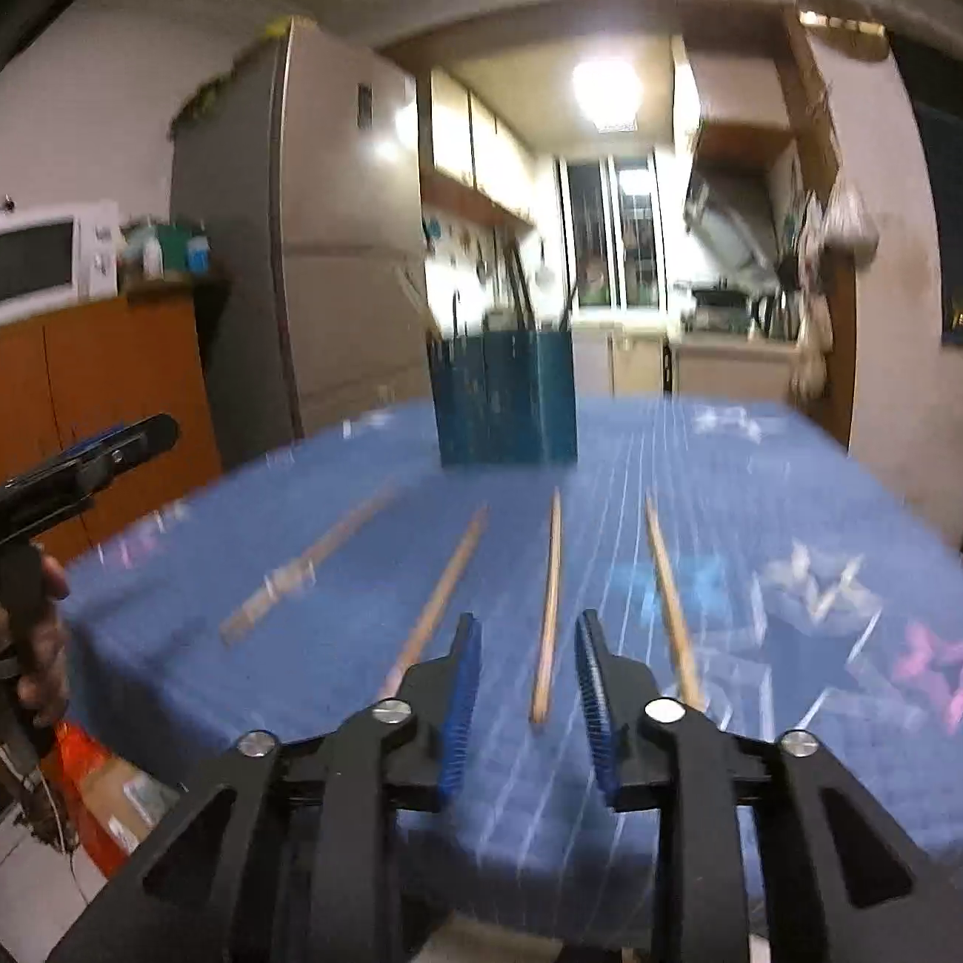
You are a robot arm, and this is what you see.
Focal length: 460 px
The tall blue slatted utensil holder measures 142 millimetres across.
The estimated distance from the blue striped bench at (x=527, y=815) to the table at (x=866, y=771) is 121 millimetres.
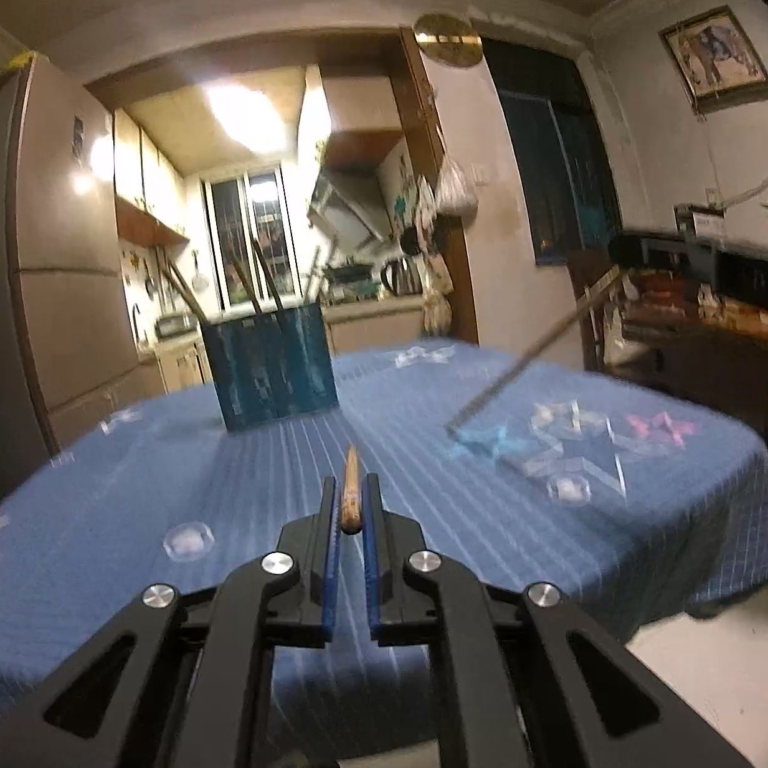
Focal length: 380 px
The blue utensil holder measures 146 millimetres across.
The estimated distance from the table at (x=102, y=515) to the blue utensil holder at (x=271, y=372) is 248 millimetres.
